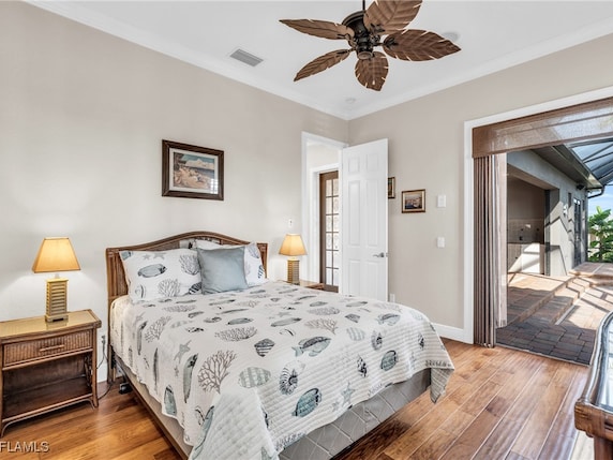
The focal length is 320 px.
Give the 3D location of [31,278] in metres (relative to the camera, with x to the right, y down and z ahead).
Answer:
(-1.99, 0.35, 2.42)

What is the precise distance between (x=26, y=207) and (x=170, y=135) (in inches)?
49.5

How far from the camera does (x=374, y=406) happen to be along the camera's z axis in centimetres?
178

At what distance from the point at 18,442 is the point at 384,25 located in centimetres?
313

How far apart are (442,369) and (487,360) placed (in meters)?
1.27

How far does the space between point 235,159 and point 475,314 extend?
10.1ft

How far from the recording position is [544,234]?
5.45m

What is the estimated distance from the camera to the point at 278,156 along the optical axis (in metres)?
3.96

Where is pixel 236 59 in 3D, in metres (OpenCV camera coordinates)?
(-0.71, -1.74, 3.32)

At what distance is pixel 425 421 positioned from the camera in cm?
206

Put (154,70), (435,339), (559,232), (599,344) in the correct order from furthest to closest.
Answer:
(559,232) > (154,70) > (435,339) > (599,344)

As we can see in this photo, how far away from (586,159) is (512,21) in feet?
9.54

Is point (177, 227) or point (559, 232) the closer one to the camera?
point (177, 227)

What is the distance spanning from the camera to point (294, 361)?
1.41 meters

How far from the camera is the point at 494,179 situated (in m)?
3.30

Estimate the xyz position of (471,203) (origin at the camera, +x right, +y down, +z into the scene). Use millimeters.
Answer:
(1781, -290, 3433)

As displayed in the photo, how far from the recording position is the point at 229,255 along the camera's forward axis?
2.83 meters

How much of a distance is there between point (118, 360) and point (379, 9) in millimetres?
2941

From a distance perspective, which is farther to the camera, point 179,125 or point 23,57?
point 179,125

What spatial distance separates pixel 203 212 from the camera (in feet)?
10.8

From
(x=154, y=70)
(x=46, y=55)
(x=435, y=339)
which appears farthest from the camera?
(x=154, y=70)

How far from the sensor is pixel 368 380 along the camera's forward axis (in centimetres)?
169

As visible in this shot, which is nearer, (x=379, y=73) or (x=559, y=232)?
(x=379, y=73)
